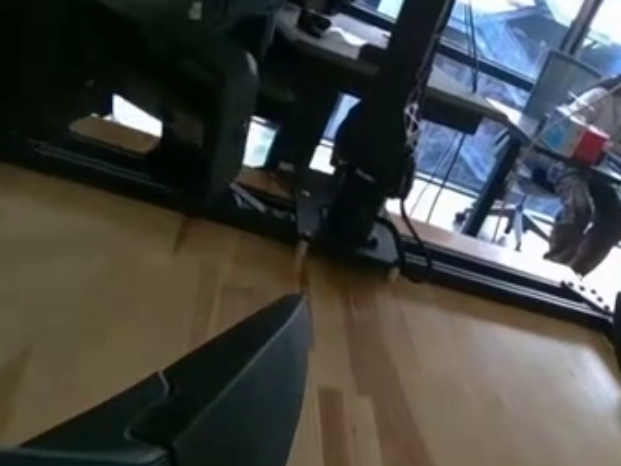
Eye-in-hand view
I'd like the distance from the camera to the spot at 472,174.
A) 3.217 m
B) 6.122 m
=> A
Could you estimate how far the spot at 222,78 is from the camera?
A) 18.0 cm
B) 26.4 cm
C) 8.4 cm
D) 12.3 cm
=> A
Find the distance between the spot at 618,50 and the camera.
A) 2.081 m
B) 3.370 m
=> B
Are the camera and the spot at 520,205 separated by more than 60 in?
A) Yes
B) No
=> A
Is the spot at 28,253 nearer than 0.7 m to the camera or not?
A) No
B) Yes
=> B
